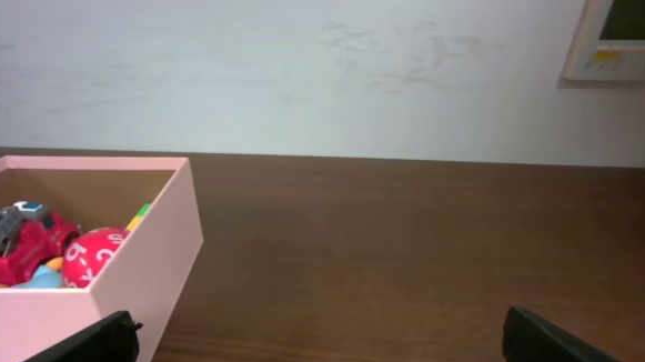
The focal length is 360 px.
Measured along the approach axis, the fingertips are short of the red toy truck by 187 millimetres.
The image puts the ball @ (92, 249) at a depth of 254 millimetres.
The sideways correction needed to align the end effector with the red toy truck is 249 millimetres to the left.
